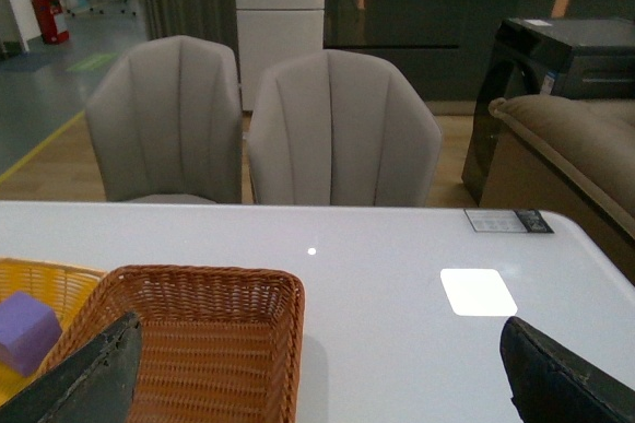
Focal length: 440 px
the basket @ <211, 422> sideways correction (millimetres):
82 left
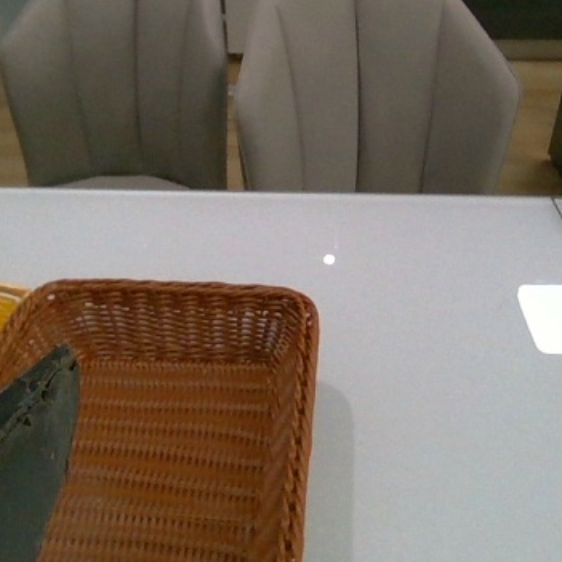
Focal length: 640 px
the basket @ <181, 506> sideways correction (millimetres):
82 left
